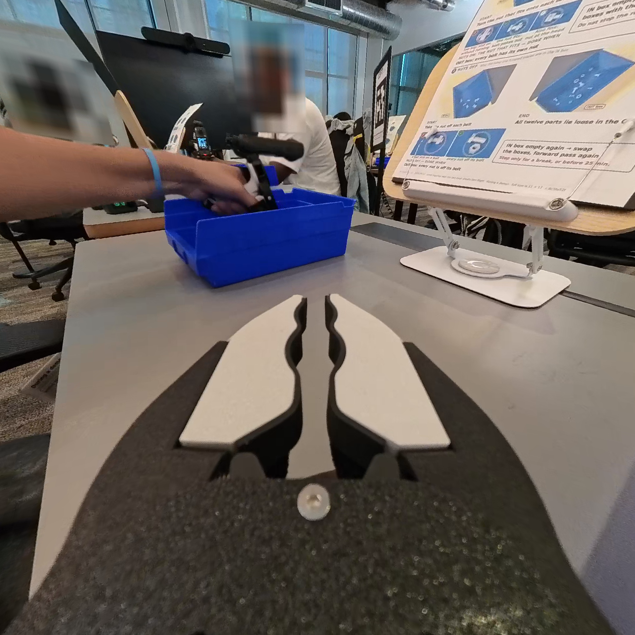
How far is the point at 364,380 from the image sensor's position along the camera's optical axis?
0.080 metres

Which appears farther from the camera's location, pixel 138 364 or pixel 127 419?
pixel 138 364

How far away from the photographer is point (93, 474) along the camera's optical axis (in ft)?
0.574

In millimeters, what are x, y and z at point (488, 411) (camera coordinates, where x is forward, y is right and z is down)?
(217, 139, 77)

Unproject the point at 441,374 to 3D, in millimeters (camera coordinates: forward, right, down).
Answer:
(82, 38, 18)

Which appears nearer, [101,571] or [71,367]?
[101,571]

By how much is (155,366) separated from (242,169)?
0.375 metres

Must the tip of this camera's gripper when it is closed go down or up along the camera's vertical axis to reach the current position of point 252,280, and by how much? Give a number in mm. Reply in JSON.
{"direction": "up", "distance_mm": 50}

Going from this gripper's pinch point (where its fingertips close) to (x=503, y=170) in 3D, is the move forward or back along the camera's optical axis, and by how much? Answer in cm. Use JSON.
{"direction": "forward", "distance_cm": 18.0}

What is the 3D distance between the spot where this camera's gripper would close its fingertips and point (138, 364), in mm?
222

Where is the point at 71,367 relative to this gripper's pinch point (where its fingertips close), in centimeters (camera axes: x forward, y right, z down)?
(11.8, -24.2, 5.8)

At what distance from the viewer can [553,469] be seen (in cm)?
17.6

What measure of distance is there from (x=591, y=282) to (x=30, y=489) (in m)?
0.725

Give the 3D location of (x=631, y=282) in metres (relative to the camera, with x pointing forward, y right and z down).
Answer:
(0.423, 0.498, -0.056)

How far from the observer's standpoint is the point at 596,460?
18.2 centimetres

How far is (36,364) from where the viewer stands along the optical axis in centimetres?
135.8

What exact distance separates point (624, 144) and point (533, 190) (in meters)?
0.071

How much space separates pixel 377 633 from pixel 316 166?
5.078ft

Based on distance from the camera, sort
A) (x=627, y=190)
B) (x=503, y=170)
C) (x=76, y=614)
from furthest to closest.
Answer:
(x=503, y=170)
(x=627, y=190)
(x=76, y=614)

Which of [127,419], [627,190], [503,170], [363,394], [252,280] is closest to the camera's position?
[363,394]

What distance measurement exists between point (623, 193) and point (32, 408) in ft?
5.858

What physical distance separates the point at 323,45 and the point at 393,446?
6893 millimetres

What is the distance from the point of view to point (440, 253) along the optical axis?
1.747 feet

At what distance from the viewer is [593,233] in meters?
0.268

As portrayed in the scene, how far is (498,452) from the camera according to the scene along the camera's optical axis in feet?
0.202

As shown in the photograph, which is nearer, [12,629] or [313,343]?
[12,629]

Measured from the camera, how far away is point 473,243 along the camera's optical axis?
1.942ft
